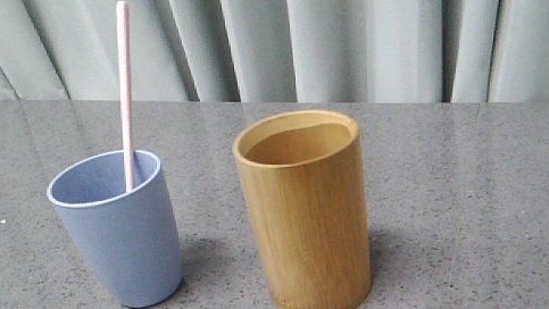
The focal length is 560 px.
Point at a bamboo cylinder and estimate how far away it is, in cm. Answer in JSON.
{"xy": [304, 213], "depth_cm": 34.3}
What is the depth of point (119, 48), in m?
0.40
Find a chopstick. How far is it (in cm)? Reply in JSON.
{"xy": [125, 93], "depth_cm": 40.6}
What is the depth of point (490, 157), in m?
0.56
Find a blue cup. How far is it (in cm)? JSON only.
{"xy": [121, 227], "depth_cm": 37.9}
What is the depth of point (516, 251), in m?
0.44
